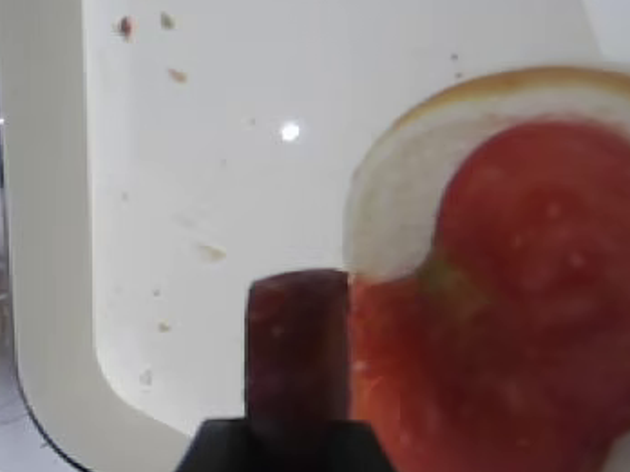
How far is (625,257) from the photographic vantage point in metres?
0.15

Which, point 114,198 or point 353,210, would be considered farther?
point 114,198

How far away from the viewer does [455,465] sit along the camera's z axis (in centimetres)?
18.3

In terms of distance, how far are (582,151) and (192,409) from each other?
0.15 meters

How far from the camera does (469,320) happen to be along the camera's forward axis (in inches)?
6.92

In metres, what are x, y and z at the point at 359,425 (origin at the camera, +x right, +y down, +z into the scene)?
(0.006, 0.025, 0.114)

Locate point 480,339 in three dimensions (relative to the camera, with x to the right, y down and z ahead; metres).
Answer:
(0.033, 0.020, 0.175)

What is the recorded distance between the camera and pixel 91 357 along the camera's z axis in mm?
282

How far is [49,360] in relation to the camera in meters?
0.27

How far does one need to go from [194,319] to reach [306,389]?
0.14 m

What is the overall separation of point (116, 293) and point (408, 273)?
11.7 centimetres

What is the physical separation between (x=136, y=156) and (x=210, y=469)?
0.16 m

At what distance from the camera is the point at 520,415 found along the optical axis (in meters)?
0.17

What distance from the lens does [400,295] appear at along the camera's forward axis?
18.7cm

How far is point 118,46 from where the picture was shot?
23.9 cm

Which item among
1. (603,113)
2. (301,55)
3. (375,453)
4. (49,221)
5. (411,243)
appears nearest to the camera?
(375,453)

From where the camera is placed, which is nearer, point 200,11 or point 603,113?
point 603,113

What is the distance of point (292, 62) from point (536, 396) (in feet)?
0.31

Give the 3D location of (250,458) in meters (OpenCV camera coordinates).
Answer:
(-0.008, 0.027, 0.108)

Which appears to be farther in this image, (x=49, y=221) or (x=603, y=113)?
(x=49, y=221)

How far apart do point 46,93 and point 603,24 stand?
14.9 centimetres

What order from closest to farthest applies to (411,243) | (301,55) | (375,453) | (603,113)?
(375,453) < (603,113) < (411,243) < (301,55)

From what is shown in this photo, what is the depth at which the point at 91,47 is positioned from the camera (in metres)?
0.24
